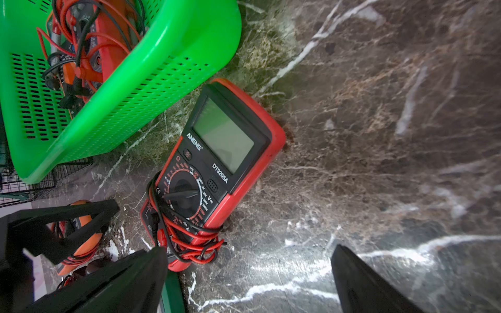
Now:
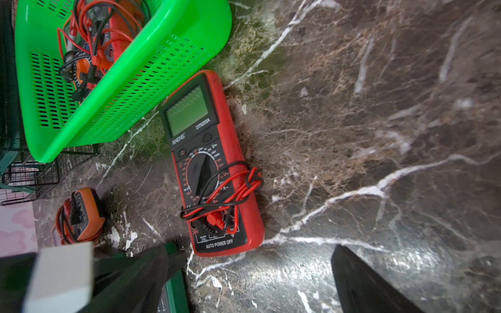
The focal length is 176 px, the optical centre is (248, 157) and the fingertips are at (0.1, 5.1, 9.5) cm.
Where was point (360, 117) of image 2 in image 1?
[400, 164]
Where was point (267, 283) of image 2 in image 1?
out of view
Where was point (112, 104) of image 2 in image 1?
[103, 124]
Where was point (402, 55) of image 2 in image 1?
[466, 92]
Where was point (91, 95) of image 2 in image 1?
[79, 118]
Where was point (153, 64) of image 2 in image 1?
[146, 85]
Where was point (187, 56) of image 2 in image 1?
[187, 74]
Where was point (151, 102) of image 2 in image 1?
[147, 118]
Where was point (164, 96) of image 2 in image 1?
[162, 111]
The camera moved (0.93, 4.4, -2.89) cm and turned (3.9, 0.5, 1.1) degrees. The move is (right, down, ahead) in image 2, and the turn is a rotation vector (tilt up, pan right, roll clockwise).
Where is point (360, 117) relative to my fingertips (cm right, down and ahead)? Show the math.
Same point in image 1: (400, 164)
Lens distortion: small
With the camera's turn undone = (400, 164) rotated by (-3.9, -0.5, -1.1) degrees = (398, 173)
Parallax in y = 173 - 117 = 56 px
Pixels from centre = 173 - 157 = 16 px
Depth = (focal length * move down - pixels from centre * move ahead) / parallax = (176 * 4.4 - 16 * (-2.89)) / 56 = (774.4 - (-46.24)) / 56 = 820.64 / 56 = 14.7 cm
Right of the camera ~ 9.4 cm
Down from the camera ~ -3.1 cm
Offset = (right, down, depth) - fingertips = (9.4, -3.1, 14.7) - (0.1, 5.1, 9.5) = (9.3, -8.2, 5.2) cm
Between the fingers? no
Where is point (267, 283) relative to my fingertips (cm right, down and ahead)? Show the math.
Same point in image 1: out of view, so can't triangulate
Estimated depth ~ 19.5 cm
Right of the camera ~ 2.1 cm
Down from the camera ~ 13.1 cm
Offset = (right, down, depth) - fingertips = (2.1, 13.1, 19.5) - (0.1, 5.1, 9.5) = (2.0, 8.0, 10.0) cm
Between the fingers? no
